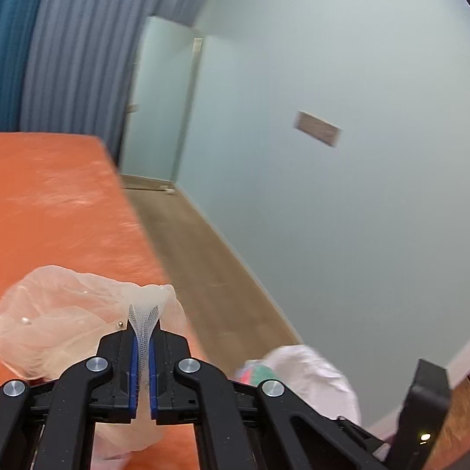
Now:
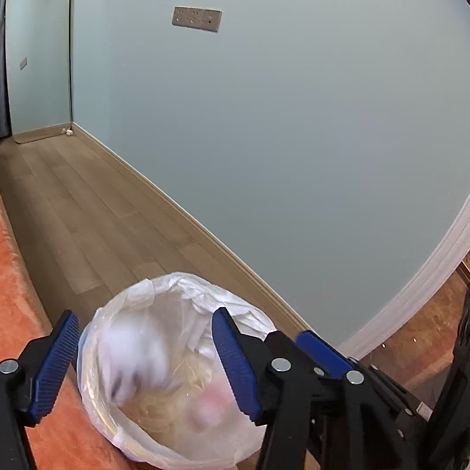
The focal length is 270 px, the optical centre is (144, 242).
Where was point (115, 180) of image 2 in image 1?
[208, 249]
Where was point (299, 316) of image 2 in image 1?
hidden
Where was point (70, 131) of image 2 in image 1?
[170, 189]
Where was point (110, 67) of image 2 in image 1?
[227, 145]
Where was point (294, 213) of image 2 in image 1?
[358, 315]
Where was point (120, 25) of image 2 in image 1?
[245, 109]
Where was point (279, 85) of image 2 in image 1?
[372, 208]
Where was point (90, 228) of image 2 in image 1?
[185, 288]
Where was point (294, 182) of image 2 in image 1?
[364, 290]
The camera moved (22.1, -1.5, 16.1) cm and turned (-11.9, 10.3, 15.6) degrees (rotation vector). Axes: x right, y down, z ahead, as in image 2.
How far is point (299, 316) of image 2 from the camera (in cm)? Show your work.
Same point in image 1: hidden, so can't triangulate
Estimated depth ~ 89.0 cm
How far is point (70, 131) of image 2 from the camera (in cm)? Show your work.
Same point in image 1: (170, 189)
Lens distortion: too large to triangulate
Estimated depth ~ 193.0 cm
